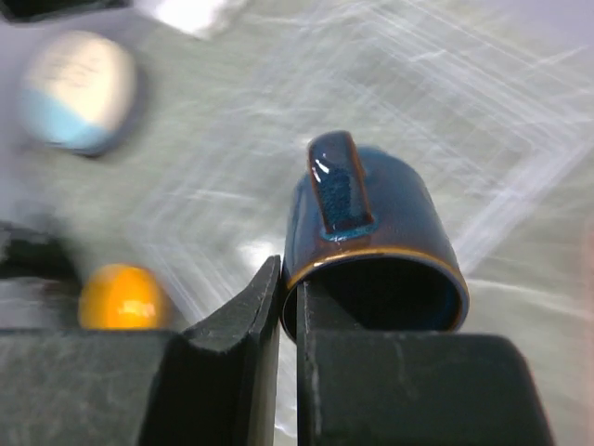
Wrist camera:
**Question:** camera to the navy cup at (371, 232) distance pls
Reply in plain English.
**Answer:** Maybe 0.11m.

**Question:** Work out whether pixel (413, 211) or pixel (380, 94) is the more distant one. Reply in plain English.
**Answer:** It's pixel (380, 94).

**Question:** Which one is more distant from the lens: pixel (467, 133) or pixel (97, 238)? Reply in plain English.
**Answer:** The more distant is pixel (97, 238).

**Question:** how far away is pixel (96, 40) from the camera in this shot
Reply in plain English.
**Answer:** Maybe 0.66m.

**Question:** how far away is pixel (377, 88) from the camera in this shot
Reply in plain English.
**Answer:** That's 0.50m.

